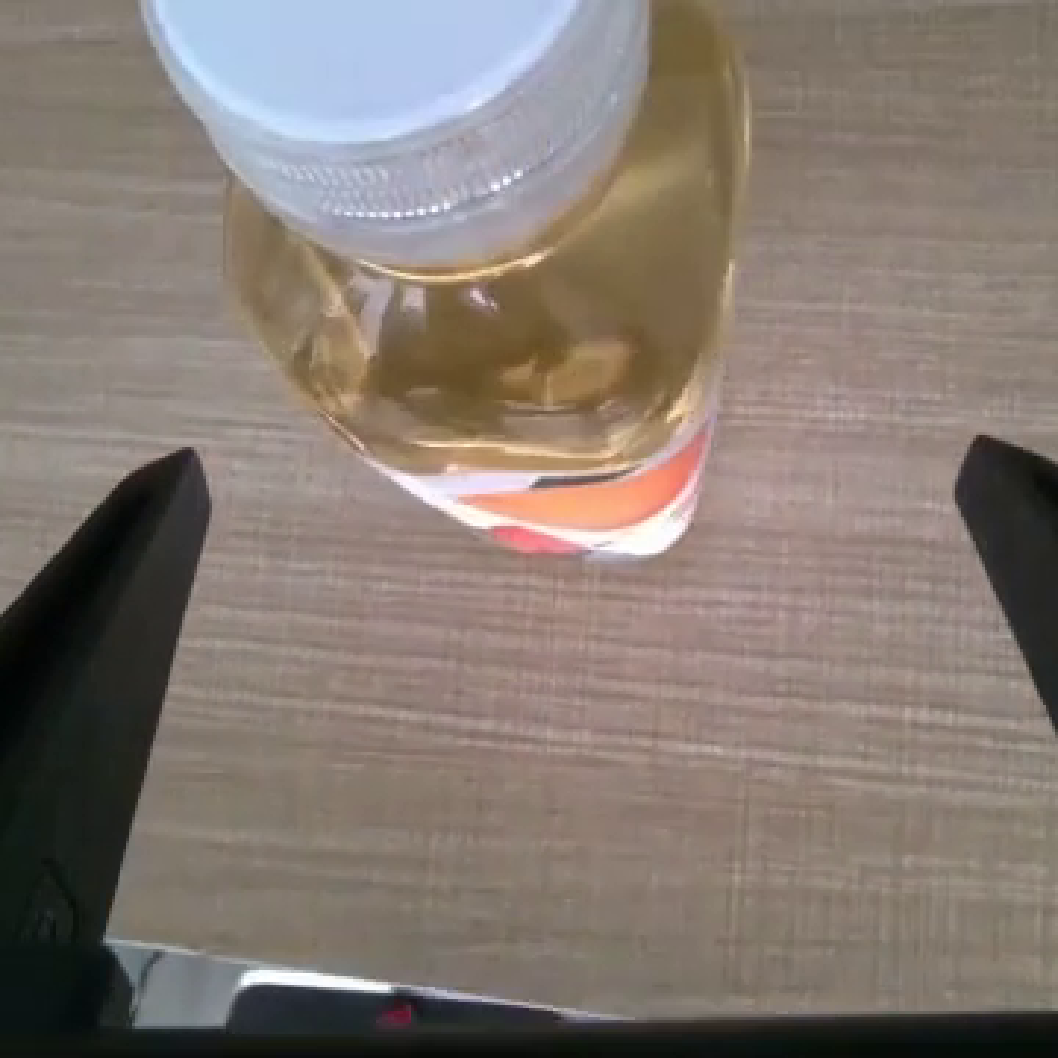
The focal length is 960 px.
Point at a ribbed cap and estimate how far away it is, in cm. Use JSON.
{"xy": [418, 119], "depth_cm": 6.5}
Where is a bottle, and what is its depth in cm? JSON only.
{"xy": [483, 151], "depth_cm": 6.8}
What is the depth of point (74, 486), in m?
0.267
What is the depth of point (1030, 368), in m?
0.228
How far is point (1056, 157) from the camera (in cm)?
23.5
